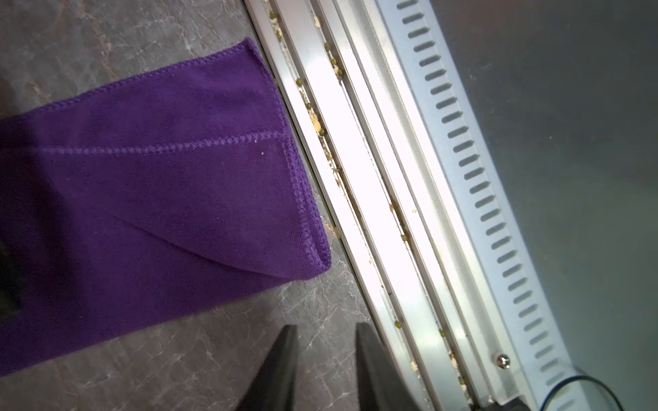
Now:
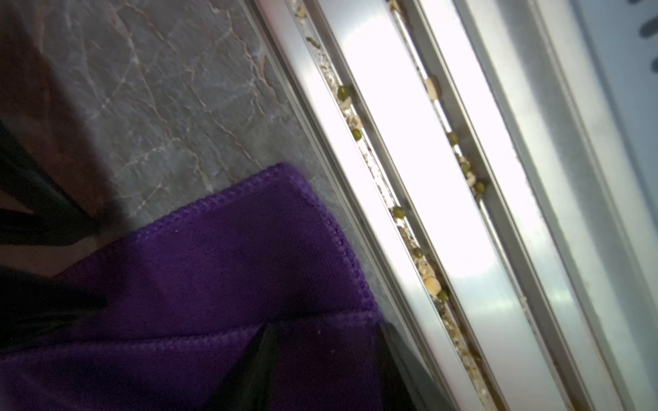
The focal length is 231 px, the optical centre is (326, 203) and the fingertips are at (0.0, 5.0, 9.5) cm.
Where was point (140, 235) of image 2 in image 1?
[145, 76]
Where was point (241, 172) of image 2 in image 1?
[209, 41]
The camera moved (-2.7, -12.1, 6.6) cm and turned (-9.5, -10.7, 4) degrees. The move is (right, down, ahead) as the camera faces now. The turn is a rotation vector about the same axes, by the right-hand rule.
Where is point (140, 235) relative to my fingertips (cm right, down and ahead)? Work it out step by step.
Match in image 1: (145, 76)
Lens distortion: small, but non-square pixels can throw off triangulation
Estimated depth ≈ 10.3 cm
Right of the camera = (x - centre x) · depth / focal length = (140 - 326) · 10.3 / 231 = -8.3 cm
Down from the camera = (y - centre y) · depth / focal length = (235 - 203) · 10.3 / 231 = 1.4 cm
Offset = (right, down, depth) - fingertips = (-8.3, 1.4, 10.3) - (0.0, 5.0, 9.5) = (-8.3, -3.6, 0.8) cm
Is that point where the fingertips would close? no
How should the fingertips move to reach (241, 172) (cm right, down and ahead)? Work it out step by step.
Match in image 1: (209, 41)
Lens distortion: small, but non-square pixels can throw off triangulation
Estimated depth ≈ 9.6 cm
Right of the camera = (x - centre x) · depth / focal length = (241 - 326) · 9.6 / 231 = -3.5 cm
Down from the camera = (y - centre y) · depth / focal length = (172 - 203) · 9.6 / 231 = -1.3 cm
Offset = (right, down, depth) - fingertips = (-3.5, -1.3, 9.6) - (0.0, 5.0, 9.5) = (-3.5, -6.3, 0.1) cm
Is that point where the fingertips would close? no
